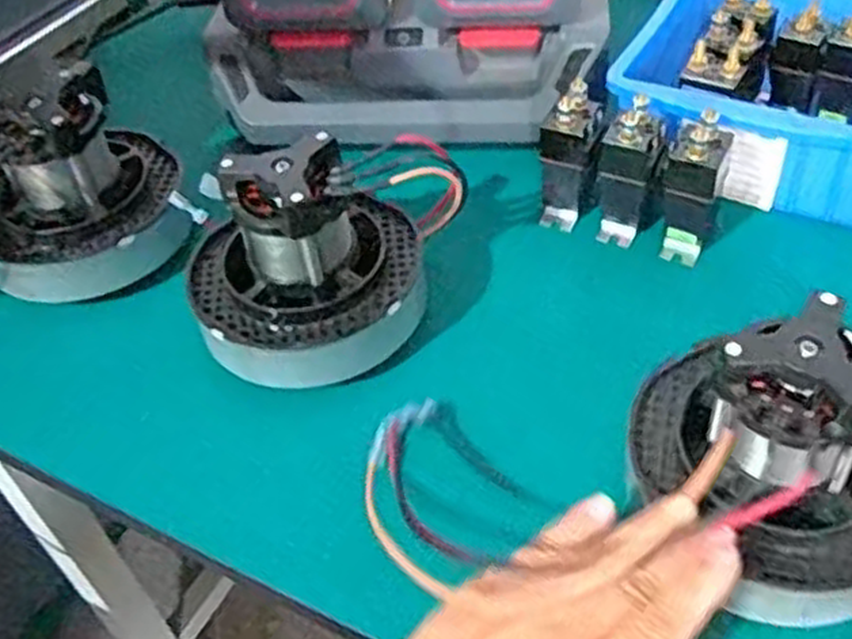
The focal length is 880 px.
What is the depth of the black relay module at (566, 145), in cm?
54.9
